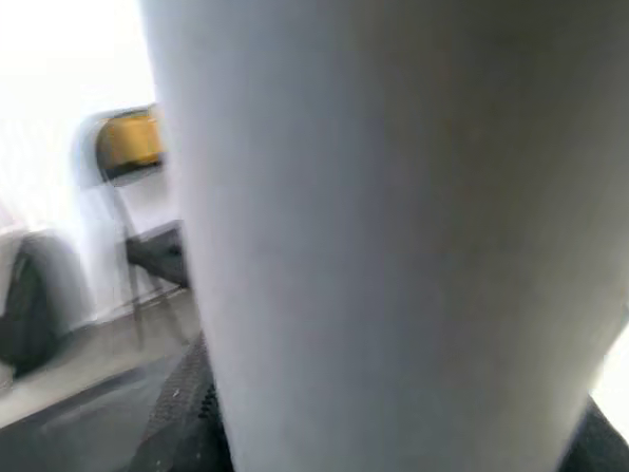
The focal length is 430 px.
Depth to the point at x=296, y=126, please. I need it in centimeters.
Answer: 5 centimeters or so.
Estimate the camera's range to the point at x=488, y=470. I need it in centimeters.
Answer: 6 centimeters, roughly.
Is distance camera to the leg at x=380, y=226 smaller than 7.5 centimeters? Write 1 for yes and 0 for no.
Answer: 1
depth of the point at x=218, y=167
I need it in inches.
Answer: Depth: 2 inches.
